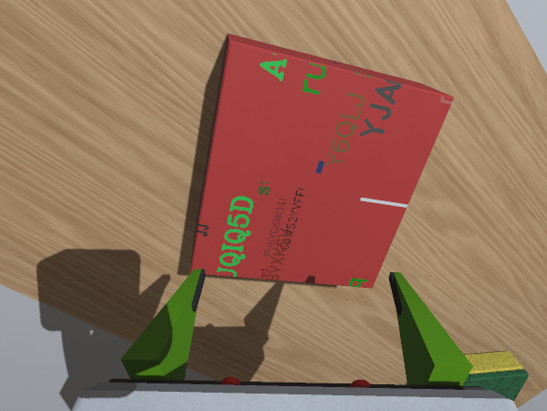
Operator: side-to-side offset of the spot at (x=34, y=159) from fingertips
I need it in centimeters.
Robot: Left: 13.7 cm
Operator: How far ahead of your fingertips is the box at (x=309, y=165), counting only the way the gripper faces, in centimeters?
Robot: Around 5.4 cm
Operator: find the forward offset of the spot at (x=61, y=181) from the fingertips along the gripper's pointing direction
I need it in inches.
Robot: Around 2.5 in
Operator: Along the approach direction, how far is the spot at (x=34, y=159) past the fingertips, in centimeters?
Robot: Around 6.3 cm
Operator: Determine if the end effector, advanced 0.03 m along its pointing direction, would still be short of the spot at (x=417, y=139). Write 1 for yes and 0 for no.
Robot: 1
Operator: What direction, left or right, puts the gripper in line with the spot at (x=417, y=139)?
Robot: Right
